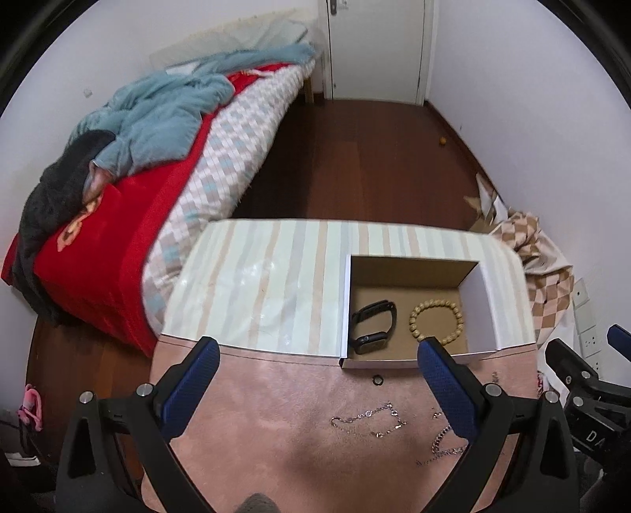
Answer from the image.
Prompt: Work out how far the point at x=490, y=205 is from the camera's viewpoint. I need it in cm. Return JSON.
Response: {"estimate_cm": 69.3}

Prompt: Work out how far the pink mat at x=275, y=394 is from the camera's viewpoint. I need it in cm. Return JSON.
Response: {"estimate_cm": 26.0}

Prompt: Work out how far the point at x=357, y=452 is from the camera's viewpoint. I need it in cm. Return JSON.
Response: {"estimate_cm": 21.7}

Prompt: Work out how far the point at x=273, y=414 is from the camera's viewpoint. I need it in cm. Return JSON.
Response: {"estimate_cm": 24.6}

